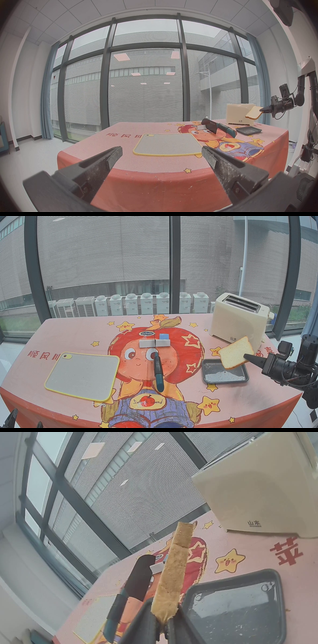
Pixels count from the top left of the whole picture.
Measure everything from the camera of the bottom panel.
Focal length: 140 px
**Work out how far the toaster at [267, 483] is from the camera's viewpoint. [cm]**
16.2 cm

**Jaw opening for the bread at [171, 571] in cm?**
1.4 cm

